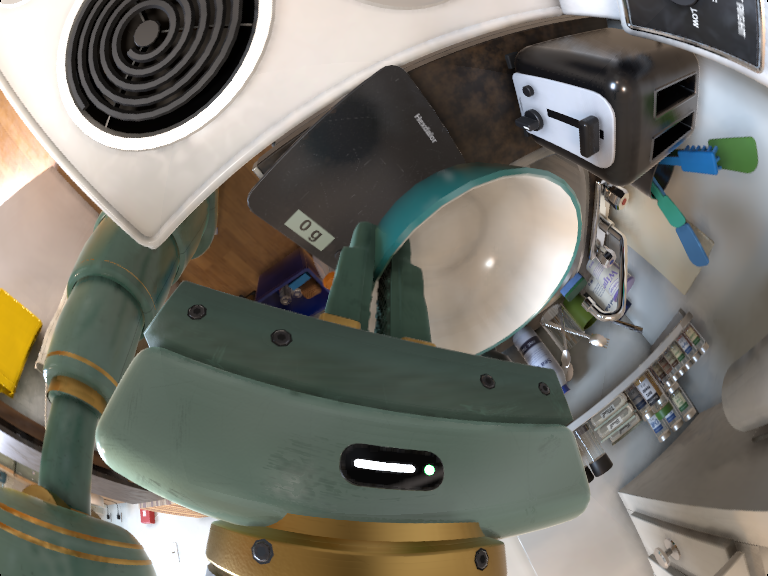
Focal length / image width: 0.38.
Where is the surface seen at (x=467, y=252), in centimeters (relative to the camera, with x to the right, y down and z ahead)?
(6.2, -2.6, 20.7)

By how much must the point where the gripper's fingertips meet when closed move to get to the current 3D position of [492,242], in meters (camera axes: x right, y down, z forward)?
(0.081, -0.009, 0.046)

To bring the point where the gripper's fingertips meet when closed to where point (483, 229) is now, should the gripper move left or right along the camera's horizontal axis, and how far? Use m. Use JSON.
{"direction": "right", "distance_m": 0.074}

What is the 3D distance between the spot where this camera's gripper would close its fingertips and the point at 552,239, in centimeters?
11.3

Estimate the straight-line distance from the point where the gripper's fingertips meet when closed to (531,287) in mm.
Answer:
119

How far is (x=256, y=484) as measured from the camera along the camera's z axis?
34mm

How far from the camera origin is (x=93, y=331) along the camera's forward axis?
315 mm

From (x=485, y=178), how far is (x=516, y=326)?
0.135m

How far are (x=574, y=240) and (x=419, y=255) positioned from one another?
0.103 meters

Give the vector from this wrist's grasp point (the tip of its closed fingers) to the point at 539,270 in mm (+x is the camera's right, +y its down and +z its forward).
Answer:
(113, 11, 33)

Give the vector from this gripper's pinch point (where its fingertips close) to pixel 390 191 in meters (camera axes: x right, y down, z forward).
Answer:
(0.010, -0.088, 0.172)

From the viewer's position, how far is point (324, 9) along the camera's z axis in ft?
0.560

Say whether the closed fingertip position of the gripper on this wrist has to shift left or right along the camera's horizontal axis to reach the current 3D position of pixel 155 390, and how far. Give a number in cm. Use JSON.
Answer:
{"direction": "left", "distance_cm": 3.8}

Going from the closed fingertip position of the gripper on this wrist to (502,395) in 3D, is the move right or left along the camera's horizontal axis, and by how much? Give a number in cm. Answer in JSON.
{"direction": "right", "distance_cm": 3.2}

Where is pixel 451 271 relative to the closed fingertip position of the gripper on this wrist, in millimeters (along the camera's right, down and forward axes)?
(53, 11, 61)

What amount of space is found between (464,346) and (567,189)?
0.425 feet

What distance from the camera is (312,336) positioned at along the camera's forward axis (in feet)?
0.202

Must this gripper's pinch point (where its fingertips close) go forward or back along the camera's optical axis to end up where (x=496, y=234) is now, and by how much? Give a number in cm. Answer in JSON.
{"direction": "forward", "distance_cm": 4.1}

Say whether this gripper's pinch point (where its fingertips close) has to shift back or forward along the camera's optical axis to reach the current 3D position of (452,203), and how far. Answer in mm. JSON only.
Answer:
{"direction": "forward", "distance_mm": 21}

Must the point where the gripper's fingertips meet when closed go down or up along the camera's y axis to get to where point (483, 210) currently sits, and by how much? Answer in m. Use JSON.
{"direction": "up", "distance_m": 0.029}
